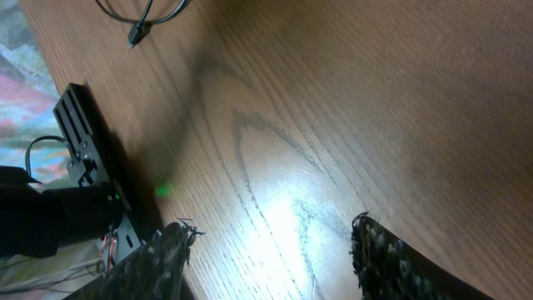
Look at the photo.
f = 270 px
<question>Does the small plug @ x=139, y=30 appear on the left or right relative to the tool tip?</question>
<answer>left</answer>
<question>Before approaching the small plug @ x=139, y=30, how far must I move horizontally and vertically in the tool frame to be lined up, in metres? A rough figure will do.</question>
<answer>left: 0.16, up: 0.07</answer>
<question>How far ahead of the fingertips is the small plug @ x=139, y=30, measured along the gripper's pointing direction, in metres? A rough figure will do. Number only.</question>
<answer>0.31</answer>
